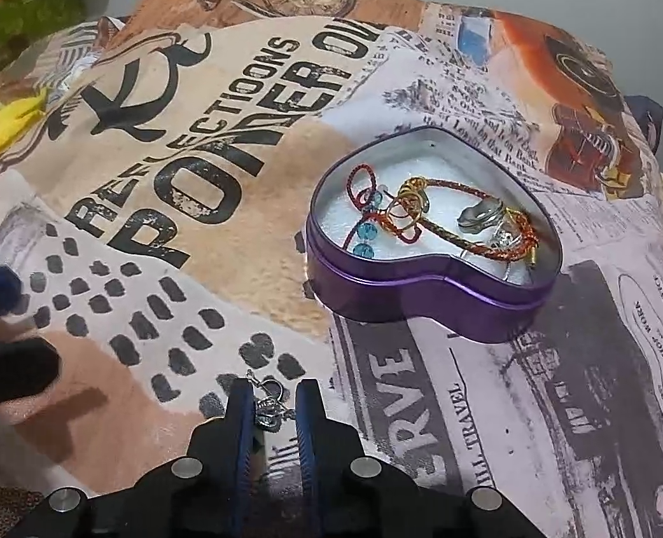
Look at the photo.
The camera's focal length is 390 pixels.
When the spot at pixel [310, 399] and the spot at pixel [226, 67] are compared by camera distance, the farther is the spot at pixel [226, 67].
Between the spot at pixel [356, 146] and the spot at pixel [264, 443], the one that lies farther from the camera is the spot at pixel [356, 146].
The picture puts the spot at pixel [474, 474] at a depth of 10.8 cm.
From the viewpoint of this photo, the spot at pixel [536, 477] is 10.7 cm away.
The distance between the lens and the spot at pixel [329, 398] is 12.7 cm.
